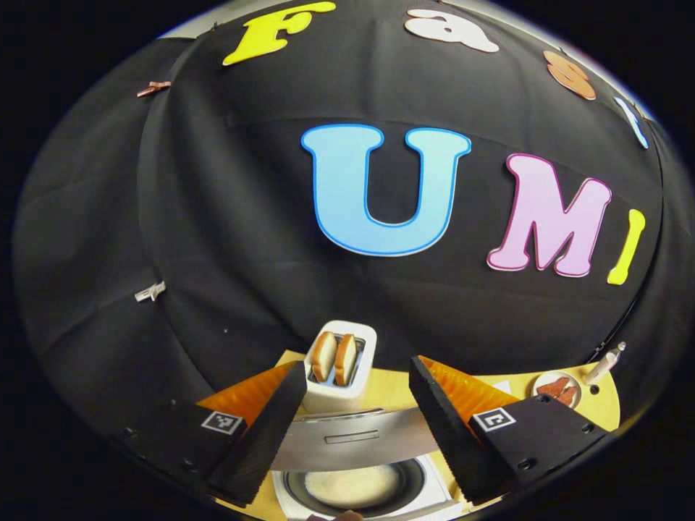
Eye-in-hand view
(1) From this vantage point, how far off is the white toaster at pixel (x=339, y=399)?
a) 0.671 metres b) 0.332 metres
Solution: b
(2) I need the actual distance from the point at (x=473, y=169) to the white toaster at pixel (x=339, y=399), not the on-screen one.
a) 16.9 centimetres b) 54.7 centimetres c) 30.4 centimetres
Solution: b
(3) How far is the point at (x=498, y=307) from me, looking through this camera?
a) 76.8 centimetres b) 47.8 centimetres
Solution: b
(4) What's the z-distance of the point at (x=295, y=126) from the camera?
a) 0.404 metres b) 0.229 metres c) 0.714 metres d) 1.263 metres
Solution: a
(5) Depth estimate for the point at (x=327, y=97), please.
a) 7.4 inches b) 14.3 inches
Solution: b
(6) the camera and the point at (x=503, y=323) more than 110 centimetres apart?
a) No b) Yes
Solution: a
